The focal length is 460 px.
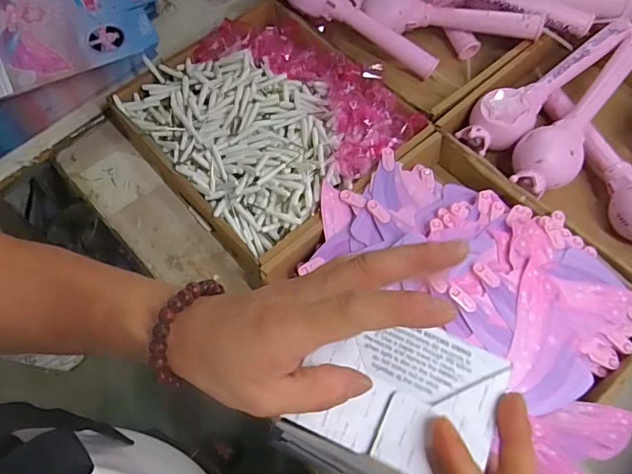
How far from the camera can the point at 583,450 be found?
1.647ft

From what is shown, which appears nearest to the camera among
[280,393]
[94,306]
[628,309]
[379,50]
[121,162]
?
[280,393]

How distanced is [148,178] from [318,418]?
0.564 m

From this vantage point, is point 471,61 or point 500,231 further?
point 471,61

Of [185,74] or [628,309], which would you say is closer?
[628,309]

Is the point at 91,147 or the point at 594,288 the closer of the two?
the point at 594,288

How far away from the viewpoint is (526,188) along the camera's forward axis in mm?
666

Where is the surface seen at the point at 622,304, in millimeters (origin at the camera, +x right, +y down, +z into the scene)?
(369, 83, 589)

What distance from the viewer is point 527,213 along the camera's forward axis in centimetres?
63.9

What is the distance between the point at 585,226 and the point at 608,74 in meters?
0.236

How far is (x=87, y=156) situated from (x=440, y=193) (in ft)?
1.788

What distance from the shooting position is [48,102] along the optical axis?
699 mm

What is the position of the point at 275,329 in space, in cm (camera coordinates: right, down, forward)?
(-1.9, 4.2, 20.8)

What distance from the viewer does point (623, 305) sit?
0.588 meters

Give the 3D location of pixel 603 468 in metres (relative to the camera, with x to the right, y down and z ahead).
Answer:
(0.342, 0.278, 0.573)

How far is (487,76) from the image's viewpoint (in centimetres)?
76.1

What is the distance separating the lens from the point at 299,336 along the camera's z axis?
0.202m

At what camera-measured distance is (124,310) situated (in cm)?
24.7

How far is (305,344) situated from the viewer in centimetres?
20.5

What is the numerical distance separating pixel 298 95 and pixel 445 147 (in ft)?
0.782

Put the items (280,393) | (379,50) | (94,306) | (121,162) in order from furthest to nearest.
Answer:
(379,50) > (121,162) > (94,306) > (280,393)

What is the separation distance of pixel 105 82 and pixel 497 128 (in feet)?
2.040

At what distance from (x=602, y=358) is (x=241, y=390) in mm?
512
